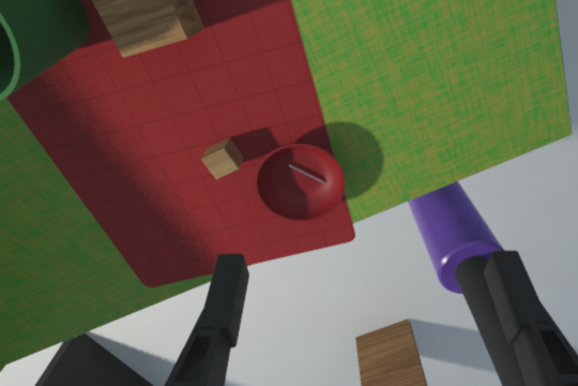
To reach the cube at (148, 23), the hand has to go left.
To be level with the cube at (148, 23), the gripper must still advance 9 inches.
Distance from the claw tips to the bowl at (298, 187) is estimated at 12 inches.
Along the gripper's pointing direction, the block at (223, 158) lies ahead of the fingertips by 9 inches.
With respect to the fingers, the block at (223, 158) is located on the left.
